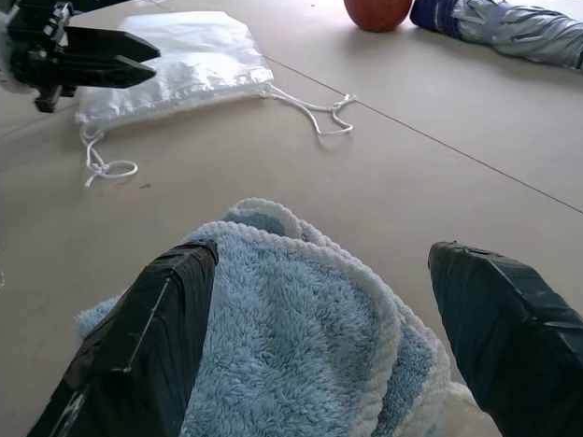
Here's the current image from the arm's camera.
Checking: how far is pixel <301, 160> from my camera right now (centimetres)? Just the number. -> 29.9
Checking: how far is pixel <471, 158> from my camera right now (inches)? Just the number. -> 11.2
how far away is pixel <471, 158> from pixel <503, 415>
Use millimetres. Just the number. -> 251
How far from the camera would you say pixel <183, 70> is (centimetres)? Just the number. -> 39.3
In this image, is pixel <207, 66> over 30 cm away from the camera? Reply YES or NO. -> YES
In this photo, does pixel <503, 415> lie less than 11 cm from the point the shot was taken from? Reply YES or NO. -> YES
